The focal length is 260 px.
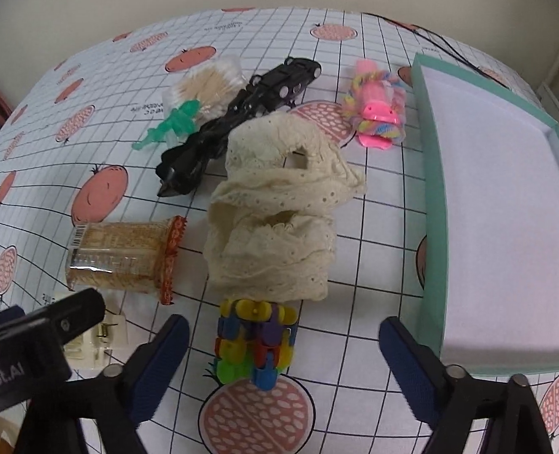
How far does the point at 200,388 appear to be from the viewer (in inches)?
4.90

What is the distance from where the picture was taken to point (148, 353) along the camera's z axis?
7.1 cm

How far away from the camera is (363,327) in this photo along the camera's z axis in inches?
5.25

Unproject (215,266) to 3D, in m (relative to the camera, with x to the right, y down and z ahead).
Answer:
(-0.033, 0.020, 0.131)

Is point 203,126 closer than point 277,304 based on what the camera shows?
No

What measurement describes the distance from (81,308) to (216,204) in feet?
0.29

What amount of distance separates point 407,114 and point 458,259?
5.45 inches

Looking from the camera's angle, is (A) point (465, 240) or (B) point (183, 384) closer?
(B) point (183, 384)

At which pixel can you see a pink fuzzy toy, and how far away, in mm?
[375,110], 167 mm

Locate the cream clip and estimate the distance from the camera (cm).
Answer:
[98, 340], 11.8 cm

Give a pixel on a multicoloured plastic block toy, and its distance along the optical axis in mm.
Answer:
(258,342), 102 mm

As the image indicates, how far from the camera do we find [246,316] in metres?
0.11

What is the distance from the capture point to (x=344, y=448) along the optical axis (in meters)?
0.10

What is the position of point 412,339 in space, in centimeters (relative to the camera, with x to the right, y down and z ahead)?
(4.9, 4.1, 8.0)

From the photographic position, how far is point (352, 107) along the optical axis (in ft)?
0.62

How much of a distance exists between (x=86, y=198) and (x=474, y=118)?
39.0cm

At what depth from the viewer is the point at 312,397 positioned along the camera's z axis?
0.12m

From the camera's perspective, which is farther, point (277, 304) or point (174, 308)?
point (174, 308)

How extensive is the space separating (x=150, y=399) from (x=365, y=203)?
160mm

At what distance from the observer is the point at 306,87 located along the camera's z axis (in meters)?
0.22
